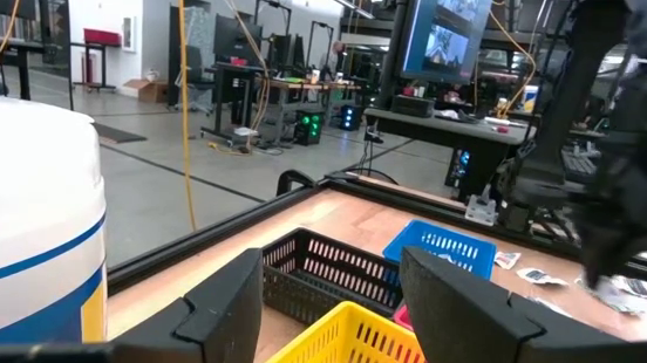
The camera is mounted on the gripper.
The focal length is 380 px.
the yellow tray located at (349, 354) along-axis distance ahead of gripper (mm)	161
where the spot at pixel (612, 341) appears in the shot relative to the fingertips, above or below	below
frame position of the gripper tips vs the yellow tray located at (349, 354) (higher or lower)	higher
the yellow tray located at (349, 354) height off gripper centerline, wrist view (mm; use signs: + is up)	-184
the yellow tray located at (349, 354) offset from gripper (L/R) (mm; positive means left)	-37
